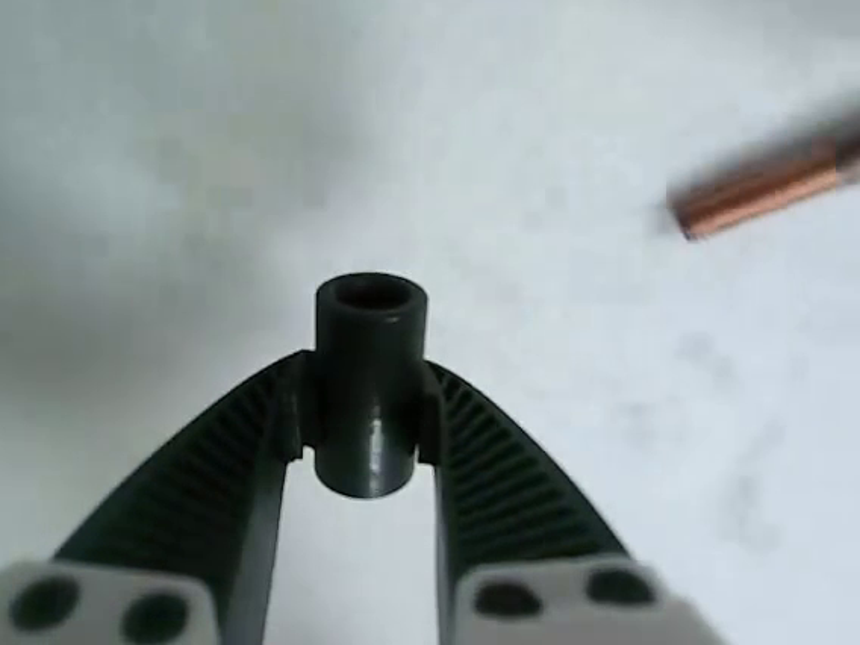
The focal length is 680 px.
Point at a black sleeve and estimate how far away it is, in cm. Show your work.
Position in the image: (368, 320)
Edges: (352, 497), (381, 273)
Span in the image = √((381 - 352)² + (497 - 273)²) = 226 px
Physical span ≈ 4.1 cm
Distance from the camera = focal length × physical span / span in the image = 680 × 4.1 / 226 = 12.3 cm
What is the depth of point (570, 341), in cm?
16.3
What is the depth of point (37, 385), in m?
0.174
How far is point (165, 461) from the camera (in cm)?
9.8
